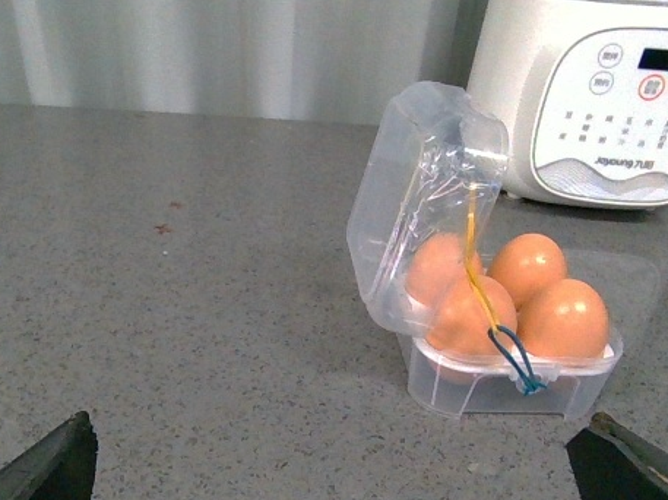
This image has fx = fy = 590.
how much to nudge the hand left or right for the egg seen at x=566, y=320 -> 11.9cm to the right.
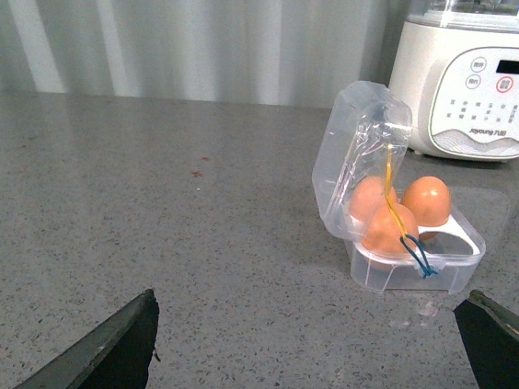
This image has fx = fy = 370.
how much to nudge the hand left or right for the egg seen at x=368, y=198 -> 5.2cm to the right.
